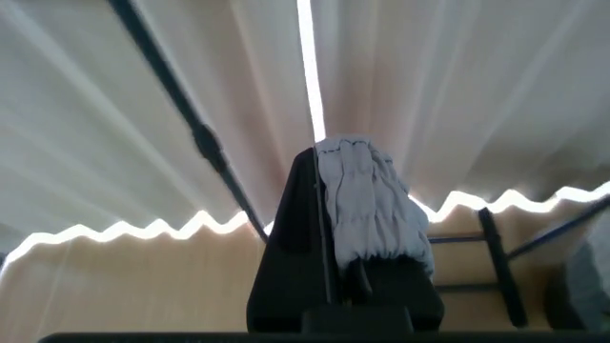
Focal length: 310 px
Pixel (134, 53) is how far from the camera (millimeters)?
551 millimeters or so.
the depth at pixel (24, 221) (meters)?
Around 1.12 meters.
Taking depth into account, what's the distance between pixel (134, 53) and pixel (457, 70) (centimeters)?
62 centimeters or so.
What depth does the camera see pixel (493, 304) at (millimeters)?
Its depth is about 1018 millimeters.
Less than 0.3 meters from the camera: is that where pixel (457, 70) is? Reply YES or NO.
NO
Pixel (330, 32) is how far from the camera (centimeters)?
About 48 centimeters from the camera.
